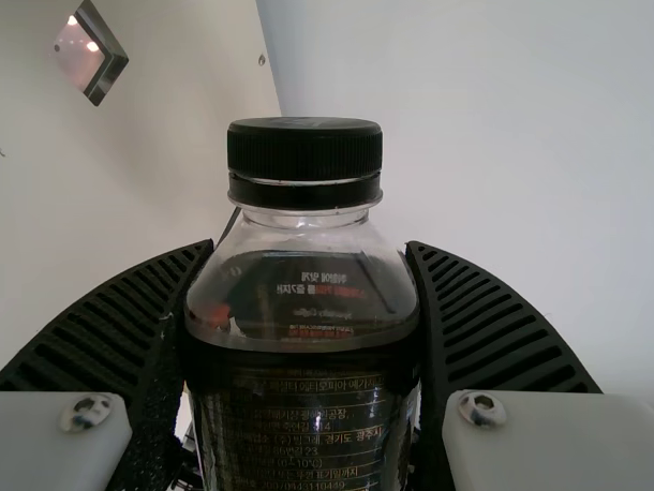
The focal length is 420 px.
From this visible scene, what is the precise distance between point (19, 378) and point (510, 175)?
2.231 feet

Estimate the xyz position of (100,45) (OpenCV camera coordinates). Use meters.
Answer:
(-0.173, -0.152, 0.315)

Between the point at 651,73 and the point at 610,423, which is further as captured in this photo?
the point at 651,73

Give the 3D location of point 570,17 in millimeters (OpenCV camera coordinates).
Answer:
(267, -249, 447)

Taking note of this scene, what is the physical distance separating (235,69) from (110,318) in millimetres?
495

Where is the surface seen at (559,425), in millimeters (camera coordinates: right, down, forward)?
(35, 27, 63)

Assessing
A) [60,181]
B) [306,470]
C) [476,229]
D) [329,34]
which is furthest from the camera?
[476,229]

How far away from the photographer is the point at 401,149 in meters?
0.669

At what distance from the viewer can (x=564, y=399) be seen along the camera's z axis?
0.220 ft

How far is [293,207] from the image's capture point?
9.5 centimetres

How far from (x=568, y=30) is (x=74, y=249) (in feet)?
1.833

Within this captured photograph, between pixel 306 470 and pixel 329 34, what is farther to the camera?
pixel 329 34

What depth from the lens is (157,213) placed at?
0.472 meters

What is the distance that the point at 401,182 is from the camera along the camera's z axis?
0.719 meters

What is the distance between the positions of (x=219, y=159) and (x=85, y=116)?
24.3 centimetres

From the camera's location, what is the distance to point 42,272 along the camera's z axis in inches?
13.60

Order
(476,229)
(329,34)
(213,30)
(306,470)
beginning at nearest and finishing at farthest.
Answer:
(306,470)
(213,30)
(329,34)
(476,229)

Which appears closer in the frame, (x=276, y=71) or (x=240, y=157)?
(x=240, y=157)

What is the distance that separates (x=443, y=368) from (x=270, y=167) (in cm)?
5.5

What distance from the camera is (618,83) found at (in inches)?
19.26

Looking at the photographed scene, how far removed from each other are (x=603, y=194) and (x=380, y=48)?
40.3cm

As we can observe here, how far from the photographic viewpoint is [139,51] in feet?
1.169

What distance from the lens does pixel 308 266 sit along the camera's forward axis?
94mm
